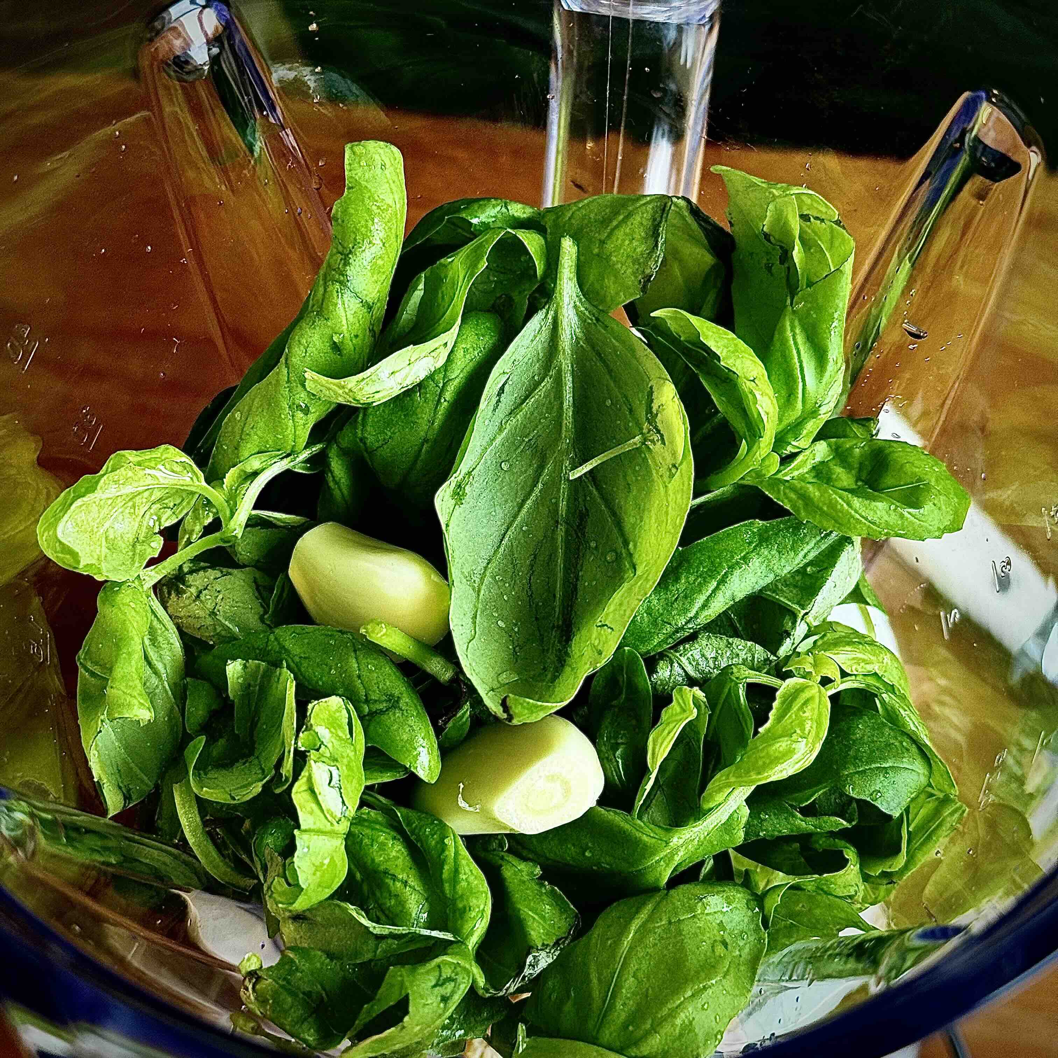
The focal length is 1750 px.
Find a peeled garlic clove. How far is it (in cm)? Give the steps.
Pixel: (515, 779)
Edges: (411, 802), (598, 762)
Apparent size = √((598 - 411)² + (802 - 762)²) = 191 px
Real size ≈ 2.8 cm
Depth = focal length × real size / apparent size = 1750 × 2.8 / 191 = 25.7 cm
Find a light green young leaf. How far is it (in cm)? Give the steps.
Pixel: (560, 511)
Edges: (517, 718), (572, 245)
Apparent size = √((572 - 517)² + (718 - 245)²) = 476 px
Real size ≈ 7.1 cm
Depth = focal length × real size / apparent size = 1750 × 7.1 / 476 = 26.1 cm
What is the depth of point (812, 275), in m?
0.28
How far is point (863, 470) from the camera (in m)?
0.28
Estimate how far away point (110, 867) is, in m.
0.27
